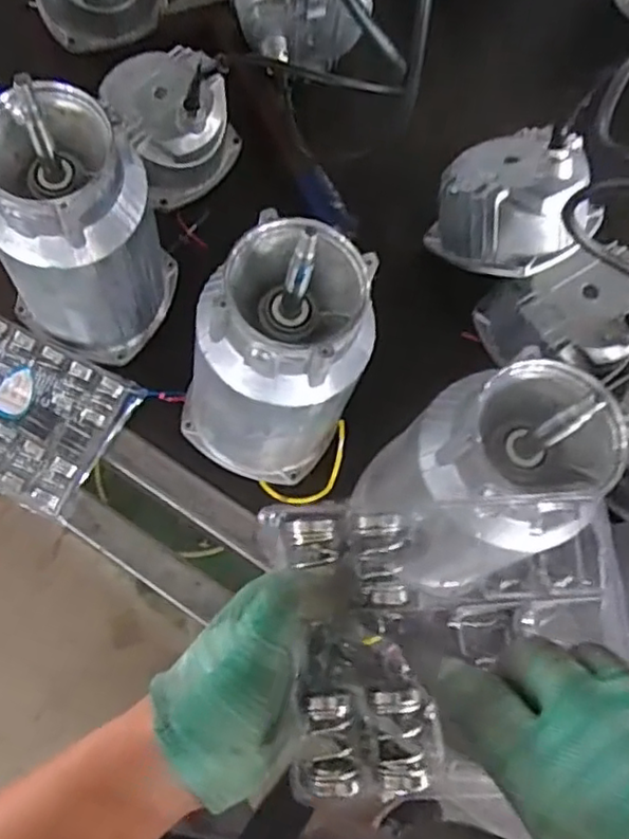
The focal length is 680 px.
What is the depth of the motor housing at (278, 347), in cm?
49.6
